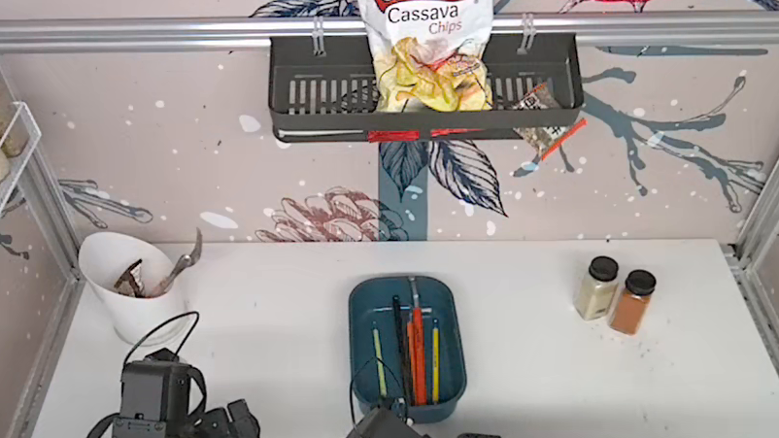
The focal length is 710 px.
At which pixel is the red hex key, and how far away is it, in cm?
(419, 320), 110.7 cm
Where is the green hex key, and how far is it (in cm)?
(380, 353), 109.2 cm
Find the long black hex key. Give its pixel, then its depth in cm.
(395, 298), 113.3 cm
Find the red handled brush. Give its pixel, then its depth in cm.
(524, 170), 118.3 cm
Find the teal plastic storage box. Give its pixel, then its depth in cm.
(375, 345), 110.0 cm
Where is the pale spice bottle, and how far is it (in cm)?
(596, 291), 108.7 cm
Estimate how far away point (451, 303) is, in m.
1.084
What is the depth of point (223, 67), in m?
1.031
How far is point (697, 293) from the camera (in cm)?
119.2
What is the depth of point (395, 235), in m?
1.260
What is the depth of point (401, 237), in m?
1.270
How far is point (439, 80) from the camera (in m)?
0.883
